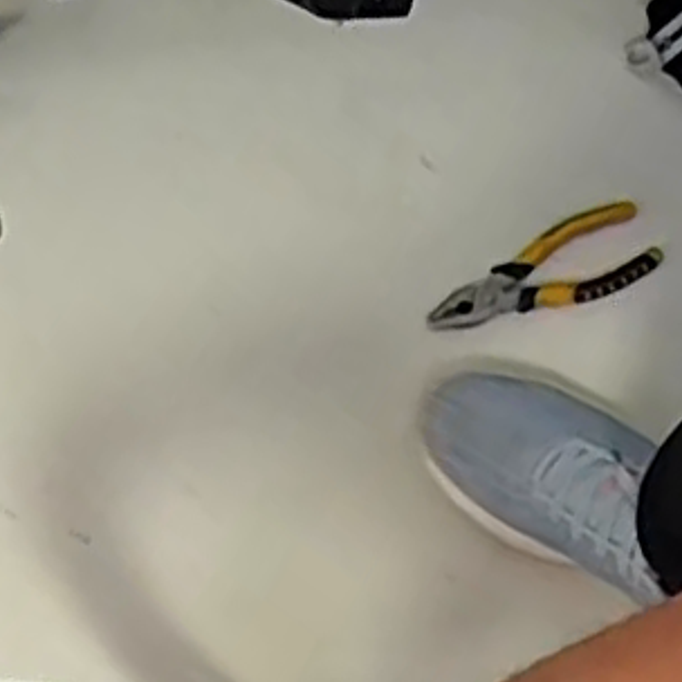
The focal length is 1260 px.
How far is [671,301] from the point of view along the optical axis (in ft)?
2.789

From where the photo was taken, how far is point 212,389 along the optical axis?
0.844m

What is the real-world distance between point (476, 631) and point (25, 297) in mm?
375

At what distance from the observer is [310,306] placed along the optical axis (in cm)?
85.0

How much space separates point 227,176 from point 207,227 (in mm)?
38

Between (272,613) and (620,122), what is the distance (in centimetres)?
40.6

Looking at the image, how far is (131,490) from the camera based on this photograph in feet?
2.733

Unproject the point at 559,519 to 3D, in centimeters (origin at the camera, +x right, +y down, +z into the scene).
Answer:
(13.0, 10.6, 75.3)

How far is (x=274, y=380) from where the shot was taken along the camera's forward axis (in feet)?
2.769

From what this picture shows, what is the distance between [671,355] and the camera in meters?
0.836

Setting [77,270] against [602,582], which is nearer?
[602,582]

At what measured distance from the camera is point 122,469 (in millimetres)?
834

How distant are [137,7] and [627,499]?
1.526 feet

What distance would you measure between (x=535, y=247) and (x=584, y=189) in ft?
0.222

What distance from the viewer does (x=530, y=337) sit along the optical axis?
83.8 centimetres

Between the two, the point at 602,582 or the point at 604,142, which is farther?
the point at 604,142

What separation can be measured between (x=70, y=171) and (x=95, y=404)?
0.163 m

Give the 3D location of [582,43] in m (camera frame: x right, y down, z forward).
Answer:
(0.164, -0.203, 0.856)

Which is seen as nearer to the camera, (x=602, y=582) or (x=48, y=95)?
(x=602, y=582)

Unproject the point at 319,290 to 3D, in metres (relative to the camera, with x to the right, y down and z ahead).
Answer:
(-0.014, -0.034, 0.851)

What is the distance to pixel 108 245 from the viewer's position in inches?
33.96
